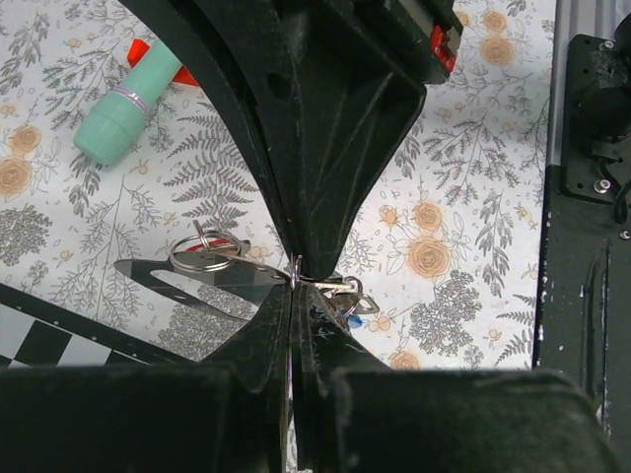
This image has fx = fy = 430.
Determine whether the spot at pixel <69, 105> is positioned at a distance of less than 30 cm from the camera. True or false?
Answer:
false
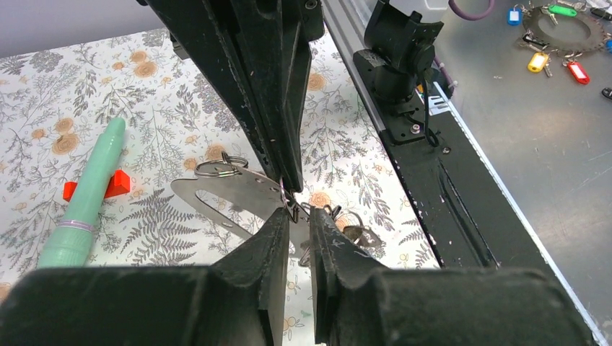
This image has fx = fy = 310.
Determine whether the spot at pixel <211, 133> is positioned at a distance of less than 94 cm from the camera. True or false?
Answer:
true
